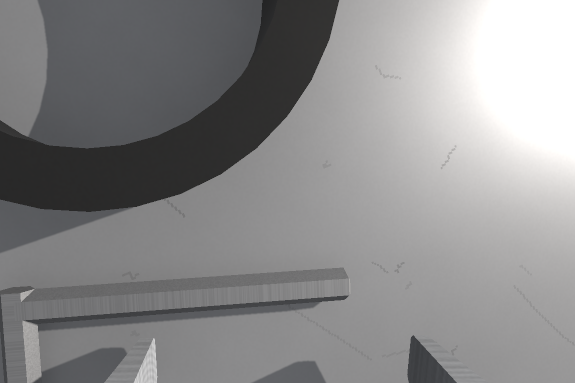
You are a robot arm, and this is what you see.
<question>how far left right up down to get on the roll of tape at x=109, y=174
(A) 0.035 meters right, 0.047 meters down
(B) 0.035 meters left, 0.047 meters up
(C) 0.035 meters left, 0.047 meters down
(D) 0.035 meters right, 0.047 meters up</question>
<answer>(B)</answer>
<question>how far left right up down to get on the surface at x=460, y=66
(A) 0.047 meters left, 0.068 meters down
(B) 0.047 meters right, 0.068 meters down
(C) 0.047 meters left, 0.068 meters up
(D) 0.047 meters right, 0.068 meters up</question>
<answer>(D)</answer>
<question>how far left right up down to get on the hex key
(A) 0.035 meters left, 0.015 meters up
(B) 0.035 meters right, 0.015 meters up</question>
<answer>(A)</answer>
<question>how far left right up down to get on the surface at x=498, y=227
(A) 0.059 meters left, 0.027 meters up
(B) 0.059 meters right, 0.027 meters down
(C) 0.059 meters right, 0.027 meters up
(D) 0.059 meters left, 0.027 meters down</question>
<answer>(C)</answer>
